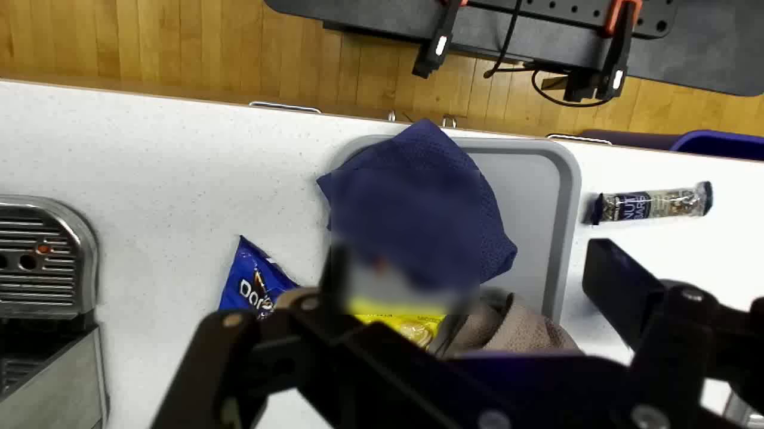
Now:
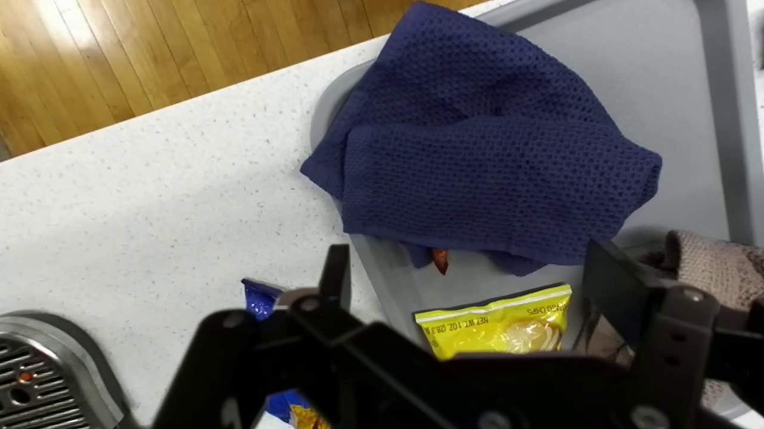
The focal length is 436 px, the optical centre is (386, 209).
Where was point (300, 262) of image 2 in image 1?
[284, 238]
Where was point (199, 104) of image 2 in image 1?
[267, 114]
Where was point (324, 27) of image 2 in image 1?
[321, 62]
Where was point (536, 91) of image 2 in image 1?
[468, 189]
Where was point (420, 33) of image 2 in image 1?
[421, 135]
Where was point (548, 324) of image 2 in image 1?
[427, 329]
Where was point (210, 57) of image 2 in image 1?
[214, 43]
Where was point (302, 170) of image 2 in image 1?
[317, 181]
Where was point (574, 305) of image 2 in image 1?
[445, 322]
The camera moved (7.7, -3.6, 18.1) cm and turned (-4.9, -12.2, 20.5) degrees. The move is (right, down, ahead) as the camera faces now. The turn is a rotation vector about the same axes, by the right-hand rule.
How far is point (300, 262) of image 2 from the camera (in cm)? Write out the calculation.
In image 1: (284, 238)
Lens distortion: small
With the camera's turn undone = (284, 238) rotated by (4.9, 12.2, -20.5) degrees = (387, 218)
Disparity in x = 387 - 300 = 87 px
Pixels from centre = 387 - 386 = 1 px
Depth = (focal length × move right - pixels from centre × move ahead) / disparity = (436 × 7.7 - 1 × 18.1) / 87 = (3357.2 - 18.1) / 87 = 3339.1 / 87 = 38.4 cm
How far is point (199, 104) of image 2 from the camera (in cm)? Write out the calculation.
In image 1: (267, 114)
Lens distortion: small
With the camera's turn undone = (267, 114) rotated by (4.9, 12.2, -20.5) degrees = (328, 110)
Disparity in x = 328 - 199 = 129 px
Pixels from centre = 328 - 386 = -58 px
Depth = (focal length × move right - pixels from centre × move ahead) / disparity = (436 × 7.7 - (-58) × 18.1) / 129 = (3357.2 - (-1049.8)) / 129 = 4407 / 129 = 34.2 cm
